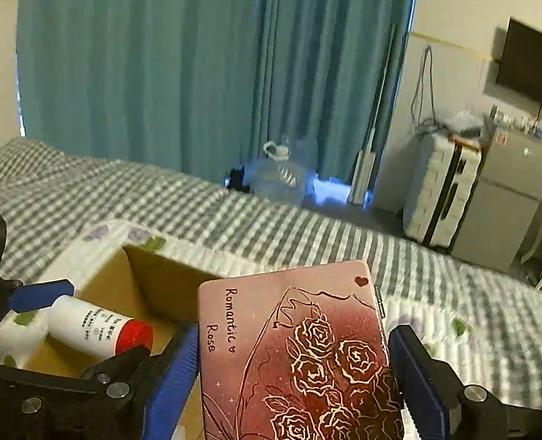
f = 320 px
Input: Please tell me the depth of pixel <407, 50> as seen from the camera. Measure in feet. Reply in plain English.
Output: About 5.3 feet.
Input: Give me the range from the camera to pixel <251, 328>. Measure in feet. Reply in plain English.
Output: Pixel <251, 328> sits about 0.4 feet away.
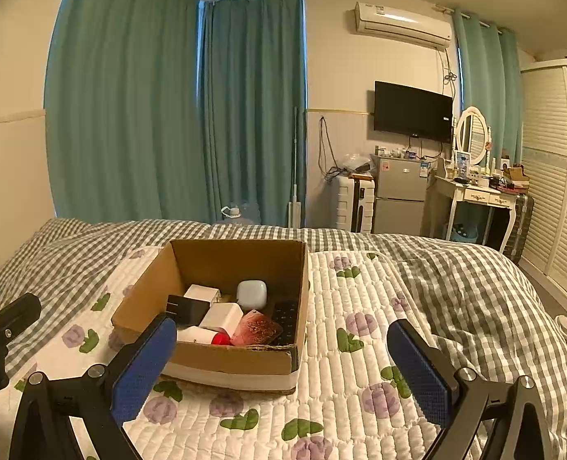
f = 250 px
Input: Please tell me the depth of pixel <351, 169> as seen from the camera. Measure in feet. Reply in plain English.
Output: About 5.8 feet.
Input: Give me the range from the camera to pixel <324, 214>. Measure in feet. Reply in plain English.
Output: Pixel <324, 214> sits about 7.5 feet away.
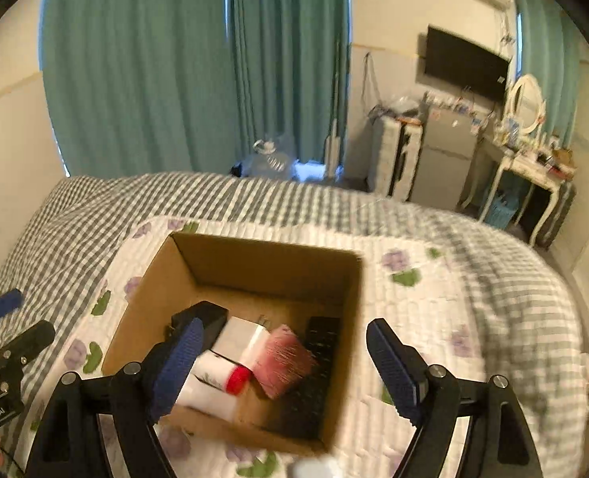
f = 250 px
Input: Please tell me the depth of pixel <276, 147> as seen from the camera. Measure in feet. Reply in plain English.
Output: About 5.5 feet.
Input: Give me the range from the camera to pixel <185, 124>. Measure in feet. Reply in plain English.
Output: Pixel <185, 124> sits about 4.3 feet away.
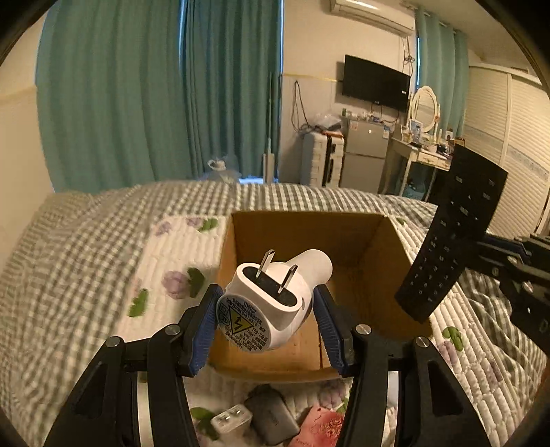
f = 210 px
Input: Please tell me the depth of pixel <145, 153> as seen from the camera. Measure in feet. Reply in plain English.
Output: About 3.9 feet.
Input: Give me the range from the camera to pixel <430, 154>. Measure in feet. Reply in plain English.
Output: Pixel <430, 154> sits about 4.6 feet away.
